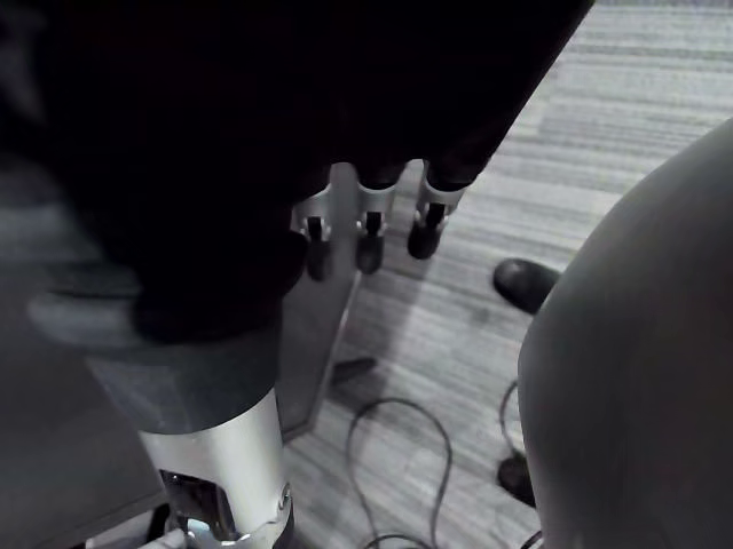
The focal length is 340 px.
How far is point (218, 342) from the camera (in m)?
0.085
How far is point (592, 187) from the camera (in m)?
0.497
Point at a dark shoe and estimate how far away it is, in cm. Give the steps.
Location: (522, 280)
Edges: (509, 301), (534, 262)
Size in the image = sqrt((534 - 509)^2 + (301 - 262)^2) = 46 px
Actual size ≈ 6.9 cm
Distance from the camera = focal length * actual size / size in the image = 340 * 6.9 / 46 = 51.0 cm
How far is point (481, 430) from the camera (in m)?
0.566
